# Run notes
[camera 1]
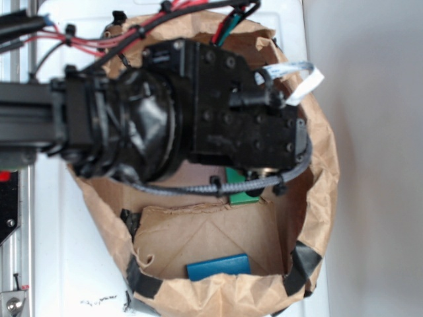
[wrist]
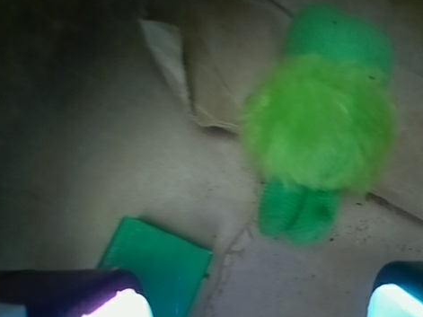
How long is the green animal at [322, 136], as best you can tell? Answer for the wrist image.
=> Approx. 73 mm.
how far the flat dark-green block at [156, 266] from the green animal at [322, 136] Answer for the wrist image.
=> Approx. 60 mm.
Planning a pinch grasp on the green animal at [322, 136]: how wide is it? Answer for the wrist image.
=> Approx. 43 mm.
